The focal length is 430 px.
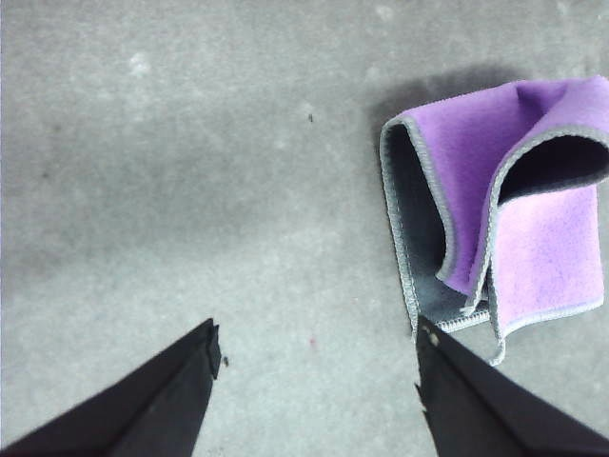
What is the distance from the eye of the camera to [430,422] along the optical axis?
113mm

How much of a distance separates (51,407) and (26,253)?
2.59 inches

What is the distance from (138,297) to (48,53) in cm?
10.9

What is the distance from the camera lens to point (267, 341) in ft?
0.704

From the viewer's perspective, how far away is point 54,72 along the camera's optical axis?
180 mm

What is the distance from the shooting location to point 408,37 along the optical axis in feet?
0.779

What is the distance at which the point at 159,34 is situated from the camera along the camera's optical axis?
0.637 feet

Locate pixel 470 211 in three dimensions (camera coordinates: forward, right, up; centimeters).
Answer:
(21.2, 7.5, 0.8)

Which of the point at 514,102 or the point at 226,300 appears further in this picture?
the point at 514,102

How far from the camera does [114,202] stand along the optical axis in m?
0.189

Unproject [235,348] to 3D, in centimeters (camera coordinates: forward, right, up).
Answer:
(20.9, -3.9, -5.9)

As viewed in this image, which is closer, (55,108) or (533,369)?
(55,108)

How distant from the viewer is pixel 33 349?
0.180 metres

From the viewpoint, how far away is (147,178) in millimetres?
194

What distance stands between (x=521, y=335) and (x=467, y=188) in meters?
0.117

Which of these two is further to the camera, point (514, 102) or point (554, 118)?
point (514, 102)

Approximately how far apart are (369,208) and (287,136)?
5.8 cm

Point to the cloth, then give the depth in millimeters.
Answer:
(495, 208), 188 millimeters
